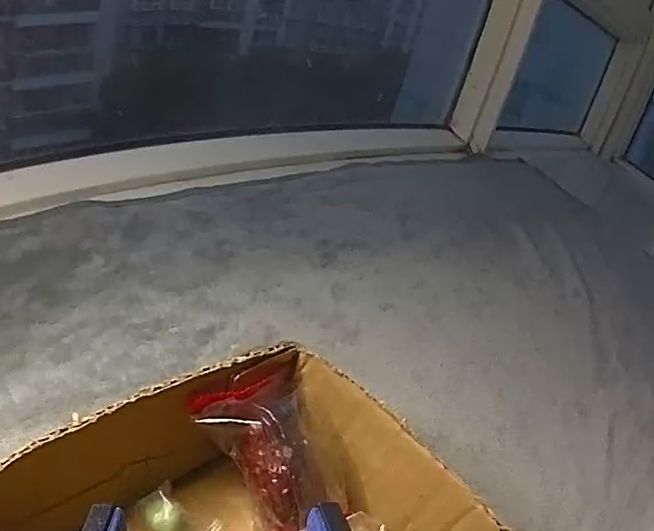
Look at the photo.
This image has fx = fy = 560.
<question>Any grey carpet in view?</question>
<answer>Yes</answer>
<question>What depth would a depth sensor at the camera report for the spot at (296, 23) (millimeters)? Tell me briefly.</question>
<answer>Looks like 489 millimeters.</answer>
<question>Along the viewing direction, how far away is the spot at (631, 404) (millimeters)? Tell me briefly.</question>
<answer>It's about 397 millimeters away.</answer>
<question>Point to a cardboard box, then give the depth in millimeters.</question>
<answer>(410, 450), 206 millimeters</answer>
<question>Where in the image do you see a green candy, and how far from the camera (in millimeters)?</question>
<answer>(165, 516), 197 millimeters</answer>
